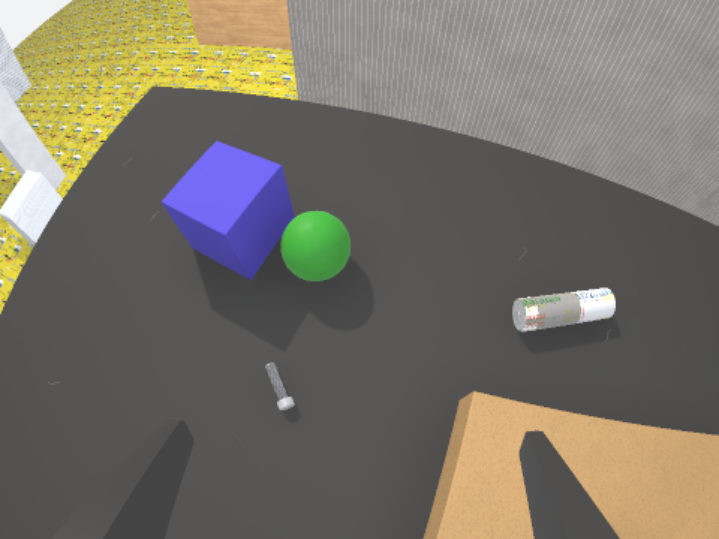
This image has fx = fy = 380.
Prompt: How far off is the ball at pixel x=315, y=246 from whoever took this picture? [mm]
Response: The ball at pixel x=315, y=246 sits about 212 millimetres away.

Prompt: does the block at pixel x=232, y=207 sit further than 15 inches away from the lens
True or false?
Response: false

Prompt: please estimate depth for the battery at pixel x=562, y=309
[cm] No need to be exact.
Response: About 21 centimetres.

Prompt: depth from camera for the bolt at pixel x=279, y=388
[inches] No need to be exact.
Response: The bolt at pixel x=279, y=388 sits about 8 inches away.

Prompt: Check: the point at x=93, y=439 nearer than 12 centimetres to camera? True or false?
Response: false

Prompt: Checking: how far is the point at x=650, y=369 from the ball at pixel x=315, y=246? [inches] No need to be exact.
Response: It comes to 10 inches.

